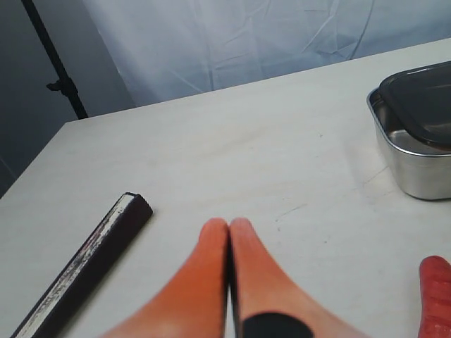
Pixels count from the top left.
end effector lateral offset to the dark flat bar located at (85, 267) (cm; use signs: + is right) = -13.9
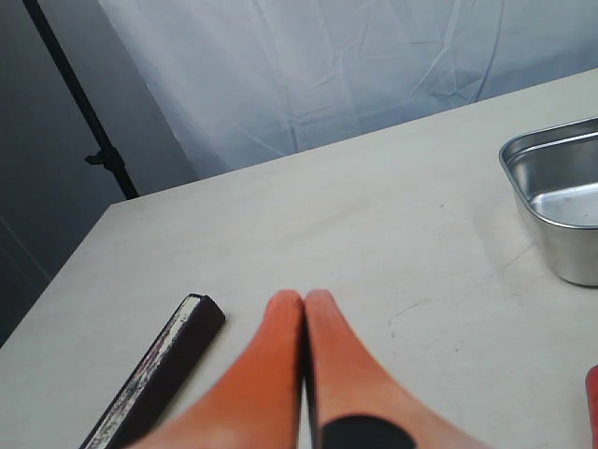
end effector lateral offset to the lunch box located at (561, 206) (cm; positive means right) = 23.4
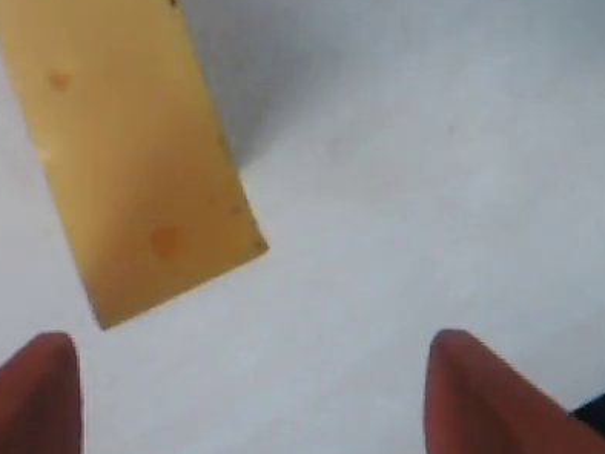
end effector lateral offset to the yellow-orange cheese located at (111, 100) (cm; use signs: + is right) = -2.4
